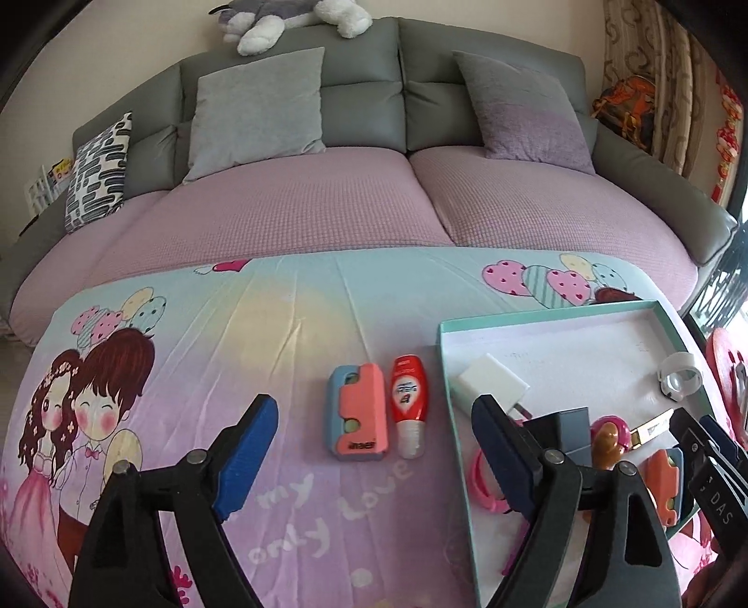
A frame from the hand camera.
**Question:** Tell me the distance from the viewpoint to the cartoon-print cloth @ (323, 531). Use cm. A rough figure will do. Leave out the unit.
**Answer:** 15

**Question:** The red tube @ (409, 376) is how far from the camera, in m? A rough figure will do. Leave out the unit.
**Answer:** 0.20

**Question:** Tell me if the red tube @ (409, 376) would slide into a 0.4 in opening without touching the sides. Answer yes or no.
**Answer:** no

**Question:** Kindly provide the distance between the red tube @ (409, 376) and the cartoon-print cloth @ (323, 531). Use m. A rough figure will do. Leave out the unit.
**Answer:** 0.12

